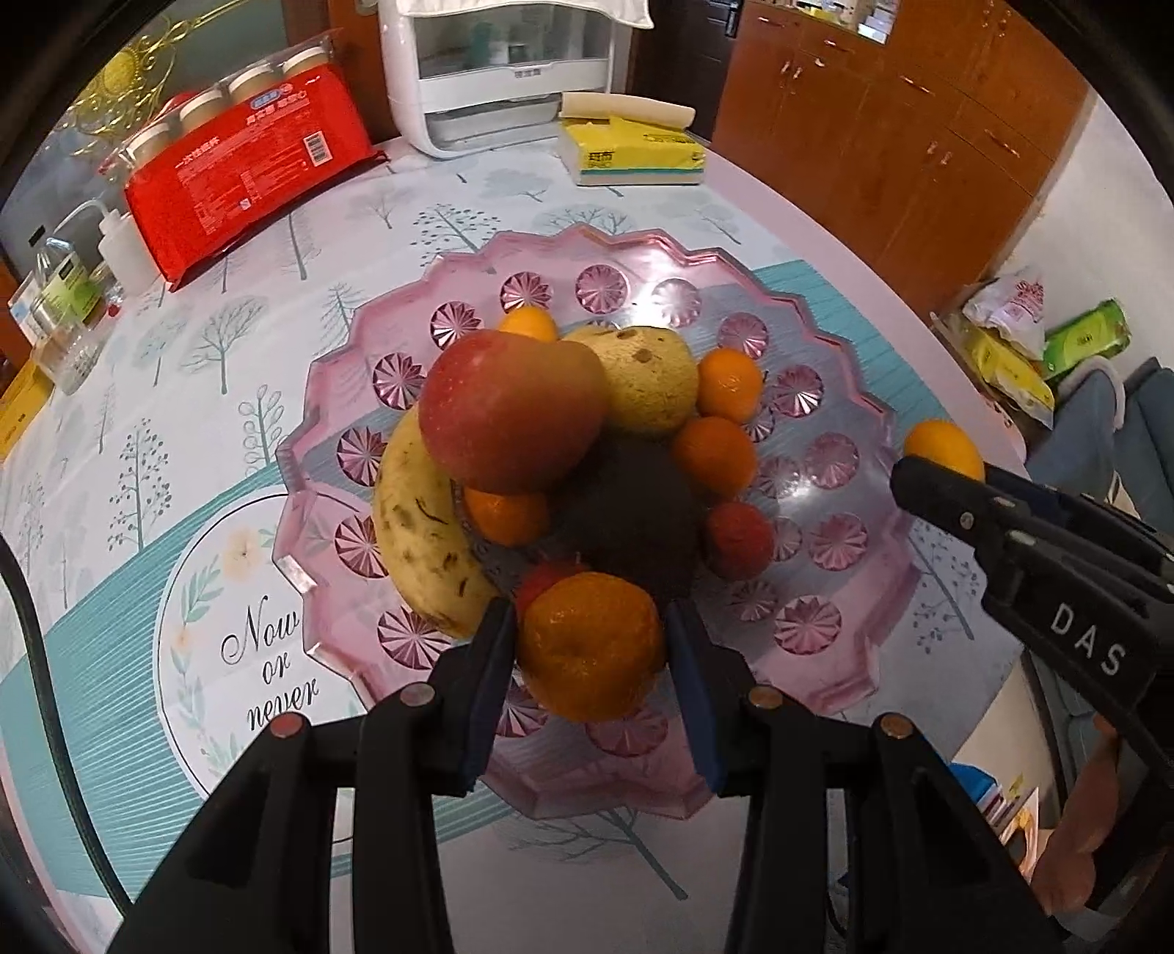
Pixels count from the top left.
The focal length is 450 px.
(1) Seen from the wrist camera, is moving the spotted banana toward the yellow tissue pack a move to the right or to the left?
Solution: Right.
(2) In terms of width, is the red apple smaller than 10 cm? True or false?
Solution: True.
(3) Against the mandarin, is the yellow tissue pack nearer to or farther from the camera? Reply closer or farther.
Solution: Farther.
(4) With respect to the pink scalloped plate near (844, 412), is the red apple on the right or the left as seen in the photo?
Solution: Left.
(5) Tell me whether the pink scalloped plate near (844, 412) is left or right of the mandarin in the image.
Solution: Right.
